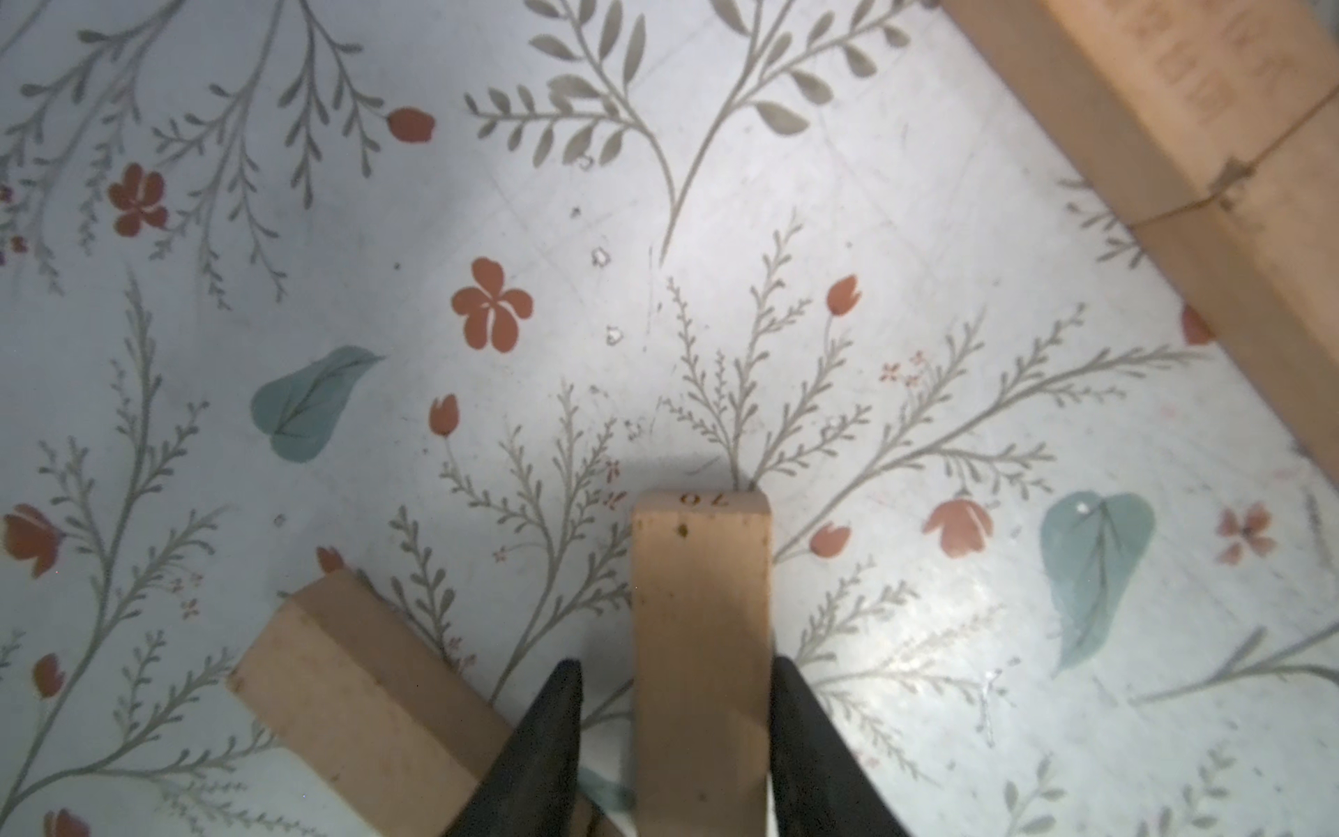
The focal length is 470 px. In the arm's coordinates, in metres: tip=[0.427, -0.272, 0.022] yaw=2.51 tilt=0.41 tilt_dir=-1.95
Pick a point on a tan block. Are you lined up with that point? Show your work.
Tan block: pixel (699, 579)
Spot straight below the gripper: (670, 681)
Offset right in the image ≈ 0.007 m
Offset up in the image ≈ 0.025 m
Image right, in the arm's axes = (cos(yaw), sin(yaw)) = (cos(2.51), sin(2.51)) = (-0.807, 0.590)
Image up, in the arm's axes = (-sin(yaw), cos(yaw)) = (-0.590, -0.807)
Move = offset right × image right + offset up × image up = 0.007 × (-0.807, 0.590) + 0.025 × (-0.590, -0.807) = (-0.020, -0.016) m
Target = tip + move = (0.427, -0.272) + (-0.020, -0.016) = (0.407, -0.288) m
Distance to move = √((-0.020)² + (-0.016)²) = 0.026 m
Lined up (within 0.02 m)? 0.026 ≥ 0.02, so no
